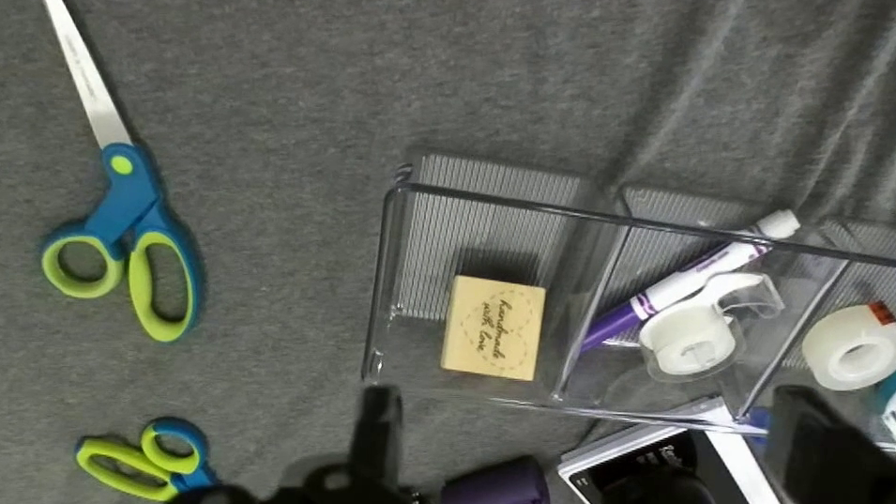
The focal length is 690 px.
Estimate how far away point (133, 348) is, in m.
0.427
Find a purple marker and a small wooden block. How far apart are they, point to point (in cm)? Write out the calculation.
Purple marker: at (779, 223), depth: about 36.6 cm
Small wooden block: at (494, 313), depth: about 37.4 cm
Difference across the image: about 15.8 cm
Depth difference = 37.4 - 36.6 = 0.8 cm
Straight-line distance = sqrt(difference across the image^2 + depth difference^2) = sqrt(15.8^2 + 0.8^2) = 15.8 cm
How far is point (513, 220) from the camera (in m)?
0.370
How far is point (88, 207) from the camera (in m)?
0.362
